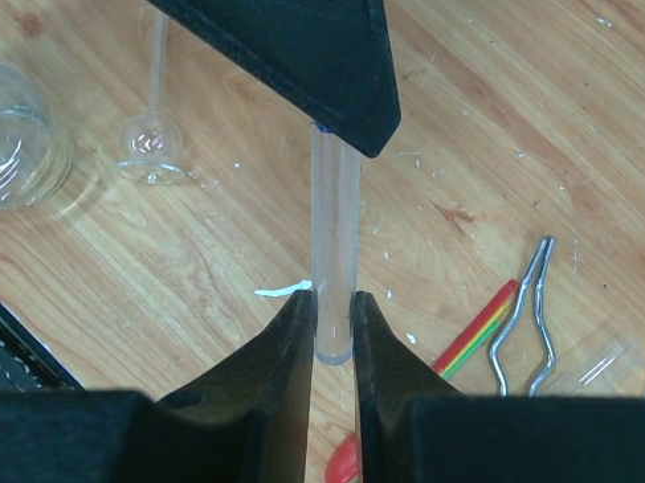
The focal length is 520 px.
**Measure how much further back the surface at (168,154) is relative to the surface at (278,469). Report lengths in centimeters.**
20.1 centimetres

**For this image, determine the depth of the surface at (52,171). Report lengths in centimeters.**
26.7 centimetres

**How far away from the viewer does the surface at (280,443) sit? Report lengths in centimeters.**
7.9 centimetres

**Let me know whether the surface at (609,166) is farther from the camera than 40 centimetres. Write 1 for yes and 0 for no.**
0

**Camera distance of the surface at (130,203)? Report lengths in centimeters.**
28.6 centimetres

